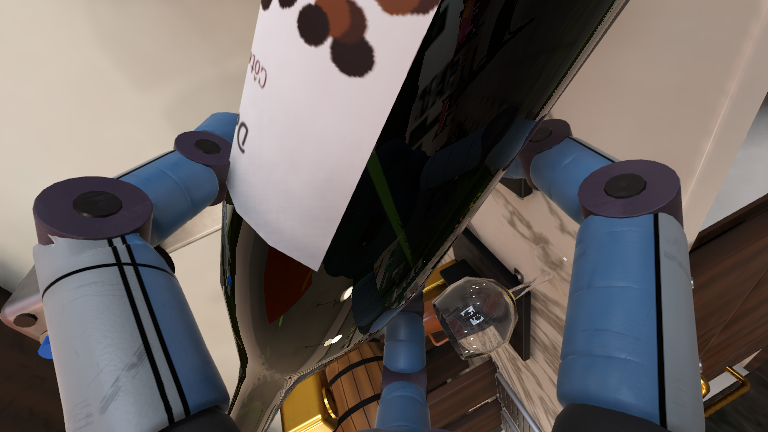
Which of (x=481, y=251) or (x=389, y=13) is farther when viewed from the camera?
(x=481, y=251)

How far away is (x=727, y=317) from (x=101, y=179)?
595mm

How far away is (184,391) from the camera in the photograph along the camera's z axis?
48 millimetres

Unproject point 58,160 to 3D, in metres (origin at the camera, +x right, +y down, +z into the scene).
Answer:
(-0.511, -0.087, 0.503)

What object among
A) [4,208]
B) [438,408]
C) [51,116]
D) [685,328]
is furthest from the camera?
[438,408]

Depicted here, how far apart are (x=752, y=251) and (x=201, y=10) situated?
27.78 inches

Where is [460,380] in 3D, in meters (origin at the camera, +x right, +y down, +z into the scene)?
(0.196, 0.421, 0.821)

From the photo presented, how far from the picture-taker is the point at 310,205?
75mm

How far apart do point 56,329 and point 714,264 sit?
1.311 ft

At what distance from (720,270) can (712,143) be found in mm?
200

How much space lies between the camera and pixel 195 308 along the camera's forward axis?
746 mm

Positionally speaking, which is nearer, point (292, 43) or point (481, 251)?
point (292, 43)

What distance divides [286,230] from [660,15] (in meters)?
0.201

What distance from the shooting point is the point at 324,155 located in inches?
2.69

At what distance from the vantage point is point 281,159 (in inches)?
2.88

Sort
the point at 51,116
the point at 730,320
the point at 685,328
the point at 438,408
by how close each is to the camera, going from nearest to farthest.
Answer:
1. the point at 685,328
2. the point at 730,320
3. the point at 51,116
4. the point at 438,408

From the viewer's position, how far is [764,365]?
3.677 ft

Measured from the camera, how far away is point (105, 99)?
484 mm

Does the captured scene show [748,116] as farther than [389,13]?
Yes

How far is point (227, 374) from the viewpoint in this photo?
90.5 cm

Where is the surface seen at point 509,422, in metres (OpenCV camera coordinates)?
(0.377, 0.621, 0.964)

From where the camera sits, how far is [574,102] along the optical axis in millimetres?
224

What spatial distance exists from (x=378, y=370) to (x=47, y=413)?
2.171 feet
